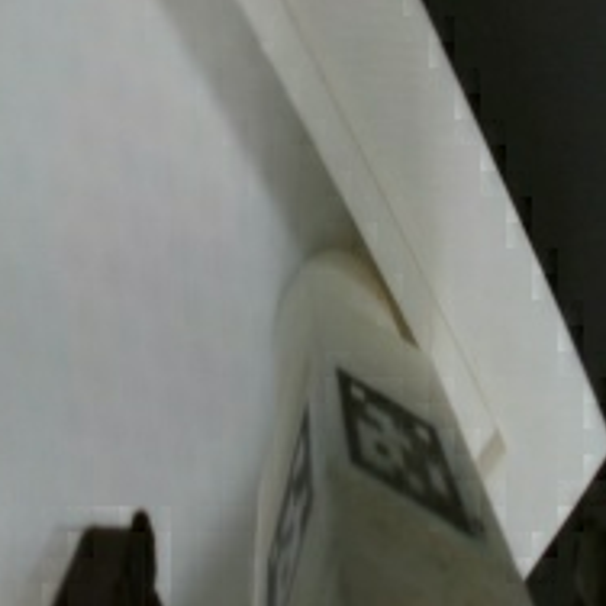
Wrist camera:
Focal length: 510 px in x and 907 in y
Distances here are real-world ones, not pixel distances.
**The spot at <336, 272> to the spot at <211, 259>, how far?**
3.4 centimetres

**Tell me the distance from the viewpoint to the spot at <527, 481>.**
12.0 centimetres

**Give me the range from the camera to the spot at <269, 43>.**
10.1 centimetres

**Camera-wise, the spot at <501, 369> or the spot at <175, 259>, which is closer?**
The spot at <501, 369>

**the depth at the spot at <336, 272>?**
12.6 centimetres

